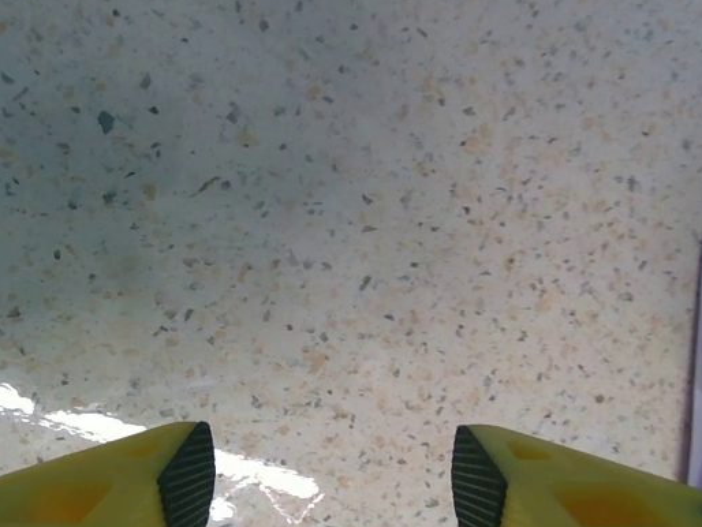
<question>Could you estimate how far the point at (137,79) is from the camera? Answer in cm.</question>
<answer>10.9 cm</answer>
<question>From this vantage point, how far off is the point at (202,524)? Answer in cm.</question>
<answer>8.8 cm</answer>
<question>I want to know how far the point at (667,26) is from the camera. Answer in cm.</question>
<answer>16.7 cm</answer>
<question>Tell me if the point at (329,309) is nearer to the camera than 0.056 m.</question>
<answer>no</answer>
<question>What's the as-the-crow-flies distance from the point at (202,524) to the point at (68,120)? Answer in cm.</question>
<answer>8.2 cm</answer>
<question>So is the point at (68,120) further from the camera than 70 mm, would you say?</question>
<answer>yes</answer>
